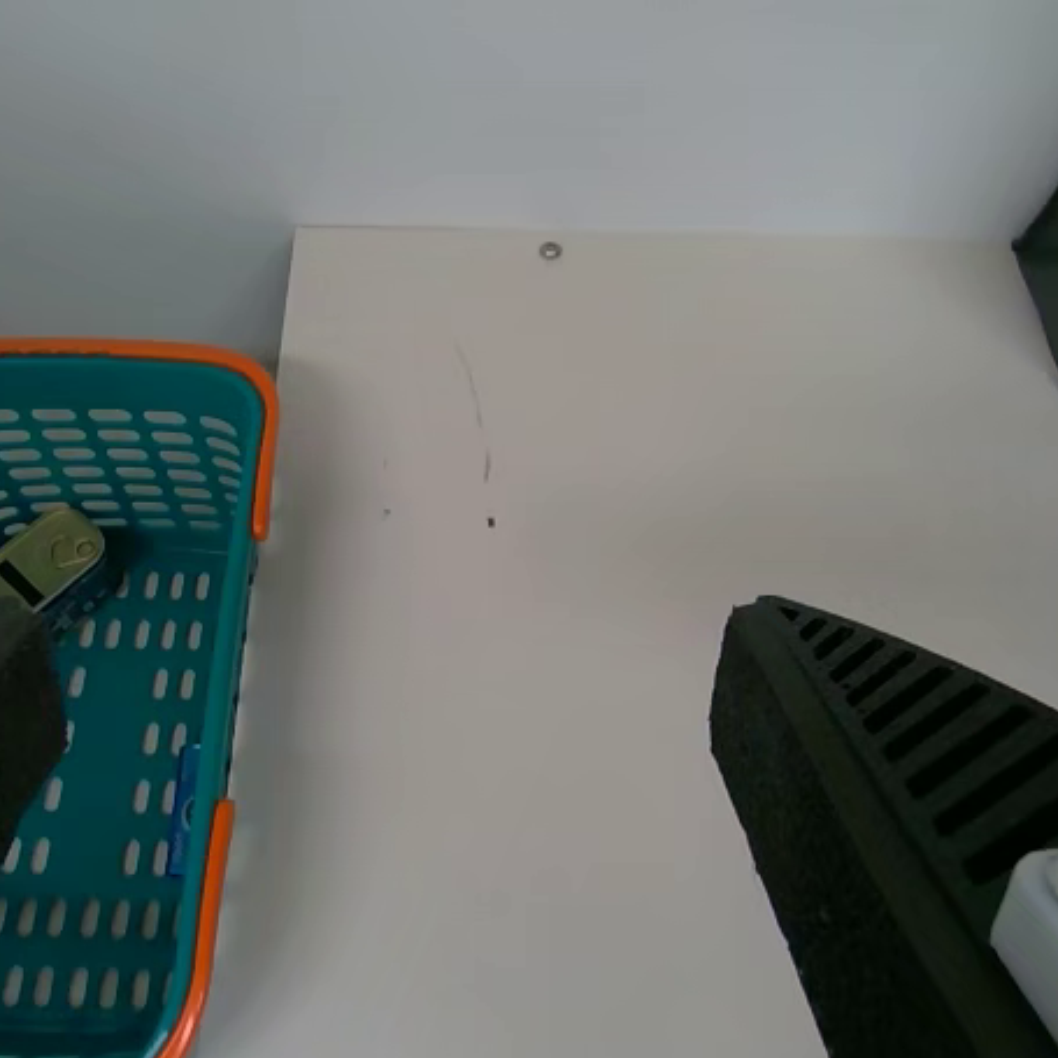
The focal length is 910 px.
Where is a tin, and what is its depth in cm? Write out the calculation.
Location: (38, 563)
Edge pixels: (5, 544), (72, 624)
Apparent span = sqrt((72 - 5)^2 + (624 - 544)^2) = 104 px
Physical span: about 6.9 cm
Distance = focal length * physical span / apparent span = 910 * 6.9 / 104 = 60.4 cm
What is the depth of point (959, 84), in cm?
51.8
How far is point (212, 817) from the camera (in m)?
0.365
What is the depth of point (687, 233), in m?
0.615
